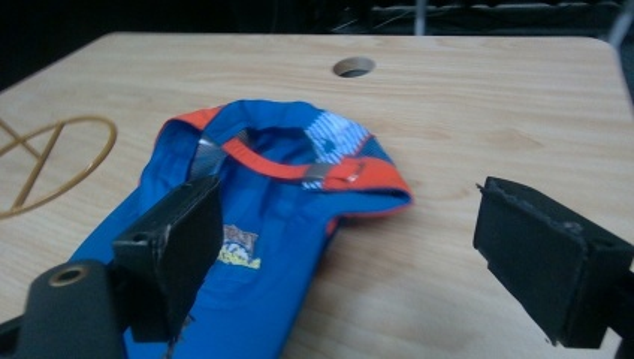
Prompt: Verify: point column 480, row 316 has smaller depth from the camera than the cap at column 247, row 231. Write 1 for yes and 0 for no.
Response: 1

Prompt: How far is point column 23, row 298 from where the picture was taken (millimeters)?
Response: Estimated at 230 millimeters.

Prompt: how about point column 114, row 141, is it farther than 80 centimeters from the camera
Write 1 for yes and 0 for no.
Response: 0

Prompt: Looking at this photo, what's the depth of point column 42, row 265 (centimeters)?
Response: Roughly 24.9 centimeters from the viewpoint.

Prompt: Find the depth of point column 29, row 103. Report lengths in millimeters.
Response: Estimated at 473 millimeters.

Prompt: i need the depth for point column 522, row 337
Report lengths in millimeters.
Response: Somewhere near 161 millimeters.

